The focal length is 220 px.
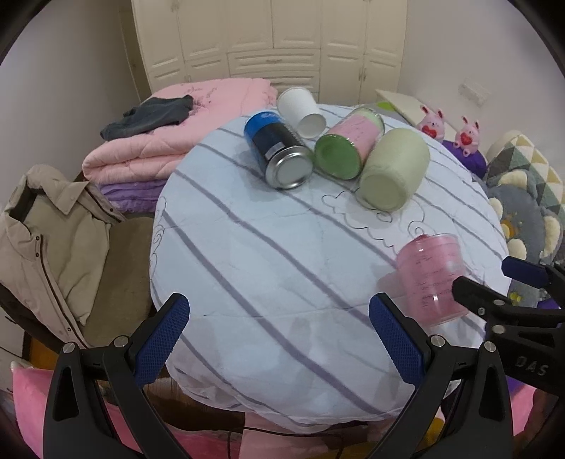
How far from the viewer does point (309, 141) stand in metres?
0.34

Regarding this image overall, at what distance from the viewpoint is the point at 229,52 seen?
1.34m

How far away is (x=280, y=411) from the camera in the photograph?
0.14 meters

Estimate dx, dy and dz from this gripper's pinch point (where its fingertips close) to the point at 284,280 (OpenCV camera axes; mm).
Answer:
(6, 9, 62)

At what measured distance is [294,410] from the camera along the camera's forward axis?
0.13 metres

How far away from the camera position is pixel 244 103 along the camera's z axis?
0.92 meters

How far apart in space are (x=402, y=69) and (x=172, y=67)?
2106mm

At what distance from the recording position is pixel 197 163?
0.31 meters

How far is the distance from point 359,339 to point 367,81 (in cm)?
216.9

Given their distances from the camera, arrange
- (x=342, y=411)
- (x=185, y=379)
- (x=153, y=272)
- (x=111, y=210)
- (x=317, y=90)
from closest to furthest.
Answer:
1. (x=342, y=411)
2. (x=185, y=379)
3. (x=153, y=272)
4. (x=111, y=210)
5. (x=317, y=90)

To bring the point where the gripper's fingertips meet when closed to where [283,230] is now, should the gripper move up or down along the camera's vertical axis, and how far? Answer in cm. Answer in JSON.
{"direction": "up", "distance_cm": 3.7}

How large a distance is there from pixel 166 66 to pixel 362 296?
2238 millimetres

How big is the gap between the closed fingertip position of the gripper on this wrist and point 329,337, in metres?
0.07

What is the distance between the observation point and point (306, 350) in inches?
6.08

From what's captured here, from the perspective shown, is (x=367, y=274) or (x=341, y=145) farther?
(x=341, y=145)

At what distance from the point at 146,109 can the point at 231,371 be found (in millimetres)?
1146

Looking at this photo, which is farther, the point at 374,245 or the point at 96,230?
the point at 96,230

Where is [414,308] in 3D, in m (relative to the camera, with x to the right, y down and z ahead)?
(0.103, 0.058, 0.134)

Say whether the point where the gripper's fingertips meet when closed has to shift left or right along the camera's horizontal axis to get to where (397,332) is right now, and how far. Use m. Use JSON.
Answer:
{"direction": "right", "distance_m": 0.051}

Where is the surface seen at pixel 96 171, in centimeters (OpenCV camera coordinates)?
(-91.0, -30.4, 77.6)

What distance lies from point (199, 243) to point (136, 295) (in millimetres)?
426

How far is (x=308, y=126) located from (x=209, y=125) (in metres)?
0.61

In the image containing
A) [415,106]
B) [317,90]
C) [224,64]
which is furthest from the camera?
[317,90]

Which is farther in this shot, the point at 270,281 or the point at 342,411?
the point at 270,281

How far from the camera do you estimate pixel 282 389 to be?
136 mm

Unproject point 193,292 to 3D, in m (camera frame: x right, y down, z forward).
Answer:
(-0.079, 0.057, 0.188)

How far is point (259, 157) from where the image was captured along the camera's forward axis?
0.25 metres
